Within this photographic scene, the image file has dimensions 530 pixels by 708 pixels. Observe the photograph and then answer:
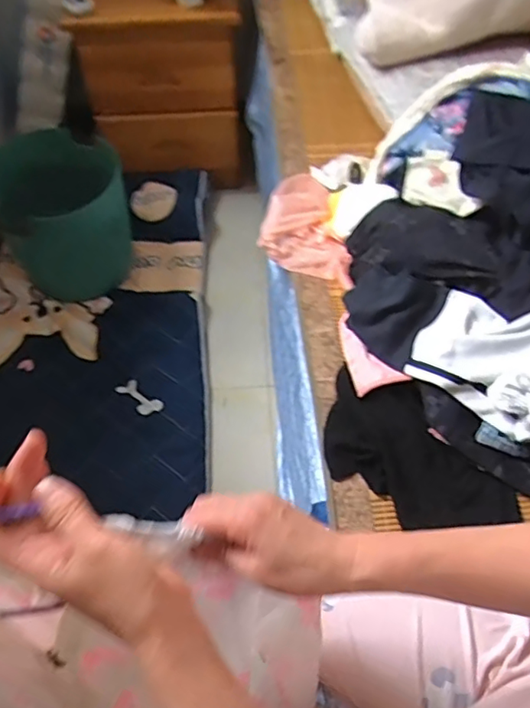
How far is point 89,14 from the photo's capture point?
54.84 inches

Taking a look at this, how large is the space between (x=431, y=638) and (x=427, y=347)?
0.36 meters

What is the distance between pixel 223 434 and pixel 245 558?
100.0 centimetres

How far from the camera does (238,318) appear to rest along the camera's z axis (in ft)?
5.12

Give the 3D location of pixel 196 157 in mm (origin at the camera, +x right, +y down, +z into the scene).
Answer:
(-193, -518, 1727)

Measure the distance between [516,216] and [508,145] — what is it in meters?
0.10

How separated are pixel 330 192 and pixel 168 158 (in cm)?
86.4

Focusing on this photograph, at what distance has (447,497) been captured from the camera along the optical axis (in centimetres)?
67.2

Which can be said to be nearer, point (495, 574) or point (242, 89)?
point (495, 574)

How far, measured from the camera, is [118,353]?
139.2 centimetres

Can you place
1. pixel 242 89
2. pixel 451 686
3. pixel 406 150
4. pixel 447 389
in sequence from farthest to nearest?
1. pixel 242 89
2. pixel 406 150
3. pixel 447 389
4. pixel 451 686

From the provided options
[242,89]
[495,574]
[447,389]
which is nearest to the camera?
[495,574]

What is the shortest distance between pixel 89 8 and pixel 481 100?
0.96 metres

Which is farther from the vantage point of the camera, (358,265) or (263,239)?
(263,239)

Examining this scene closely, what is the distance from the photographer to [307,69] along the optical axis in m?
1.19

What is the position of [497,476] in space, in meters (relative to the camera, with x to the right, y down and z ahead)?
(0.280, 0.155, 0.681)

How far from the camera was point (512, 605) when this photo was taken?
1.212ft

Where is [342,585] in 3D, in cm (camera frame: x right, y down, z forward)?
(5.1, 15.6, 36.0)

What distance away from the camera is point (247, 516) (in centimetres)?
37.3

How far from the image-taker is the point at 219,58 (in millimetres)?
1528

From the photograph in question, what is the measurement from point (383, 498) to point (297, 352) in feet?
0.90

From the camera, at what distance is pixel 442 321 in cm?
73.9

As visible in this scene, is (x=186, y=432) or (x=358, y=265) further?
(x=186, y=432)
